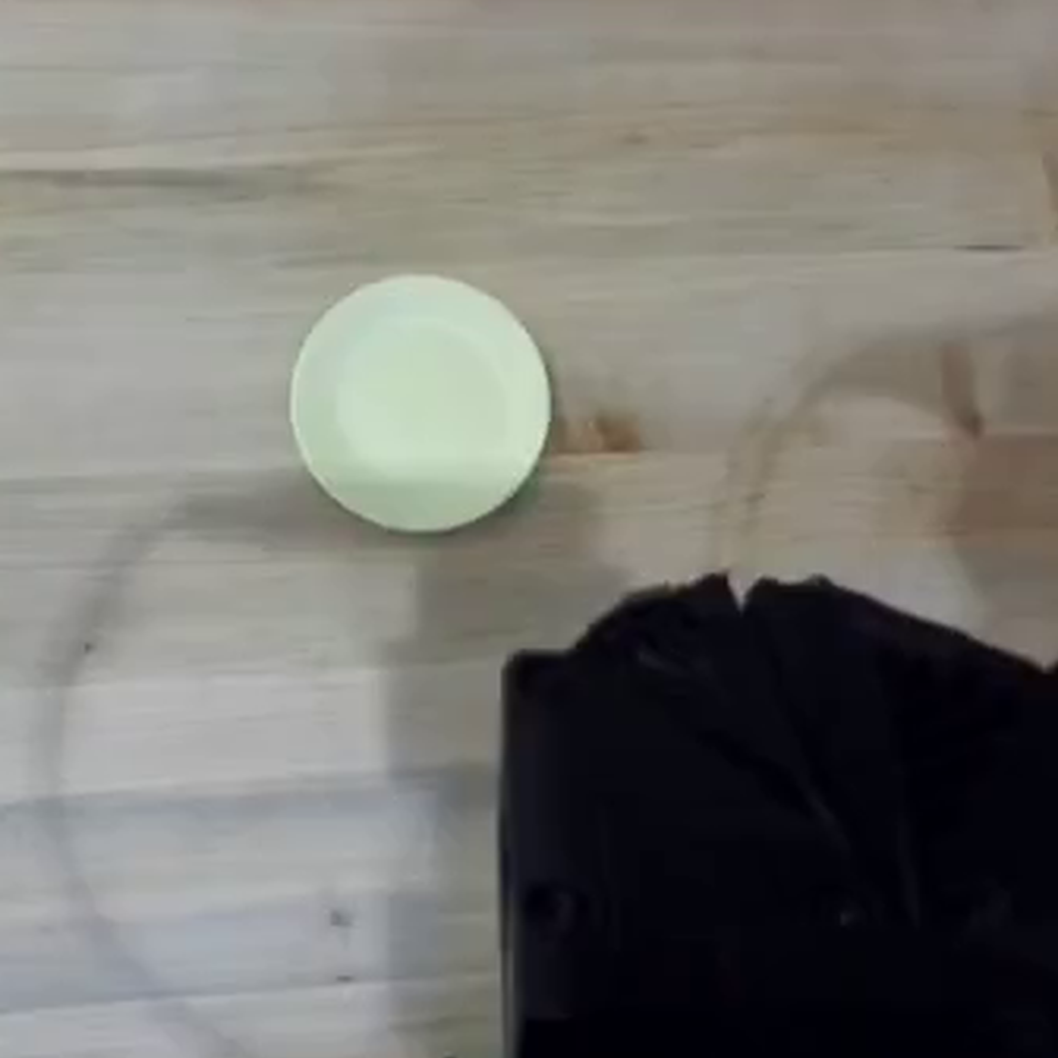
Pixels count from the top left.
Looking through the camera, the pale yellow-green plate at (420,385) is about 51.4 centimeters away.
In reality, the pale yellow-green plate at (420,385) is 11.5 centimeters wide.
